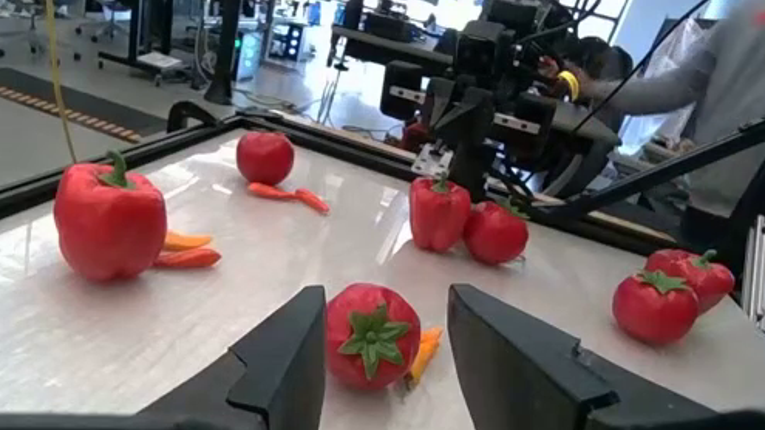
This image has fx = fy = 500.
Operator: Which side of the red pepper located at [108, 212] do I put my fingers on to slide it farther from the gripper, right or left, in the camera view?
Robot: right
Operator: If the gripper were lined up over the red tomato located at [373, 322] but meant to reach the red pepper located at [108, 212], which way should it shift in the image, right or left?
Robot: left
